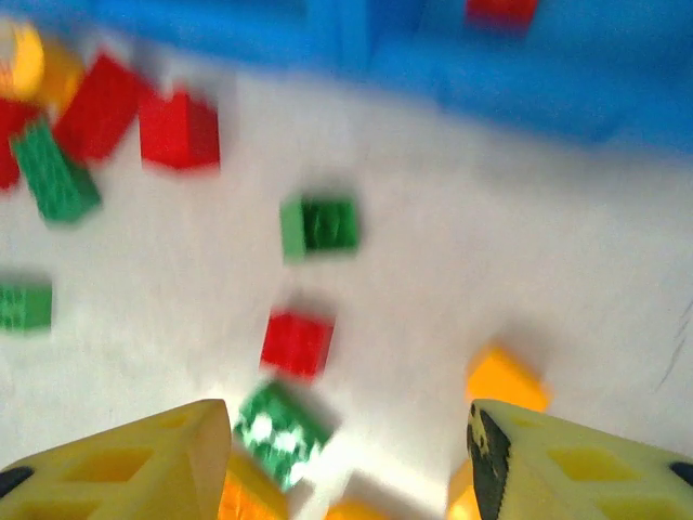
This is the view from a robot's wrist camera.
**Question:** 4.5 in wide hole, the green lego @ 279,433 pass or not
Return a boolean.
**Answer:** true

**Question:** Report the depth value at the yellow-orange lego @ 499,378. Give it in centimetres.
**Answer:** 18.5 cm

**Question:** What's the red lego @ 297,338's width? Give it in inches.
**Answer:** 1.3 in

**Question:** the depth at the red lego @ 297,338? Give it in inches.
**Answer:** 9.0 in

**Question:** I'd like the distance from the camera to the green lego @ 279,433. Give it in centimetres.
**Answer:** 23.0 cm

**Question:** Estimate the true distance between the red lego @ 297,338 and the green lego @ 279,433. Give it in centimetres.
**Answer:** 5.3 cm

